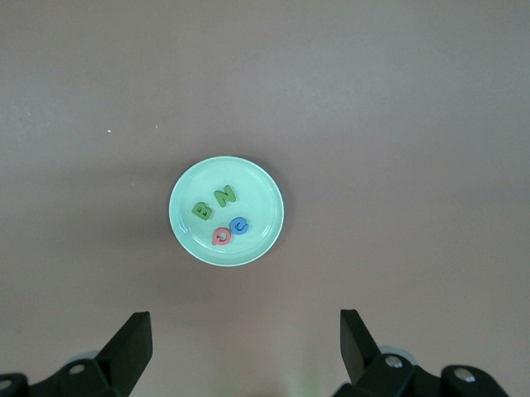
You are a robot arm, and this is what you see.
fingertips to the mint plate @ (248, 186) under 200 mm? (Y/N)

N

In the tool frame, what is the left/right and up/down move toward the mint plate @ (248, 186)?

left by 17 mm, up by 36 mm

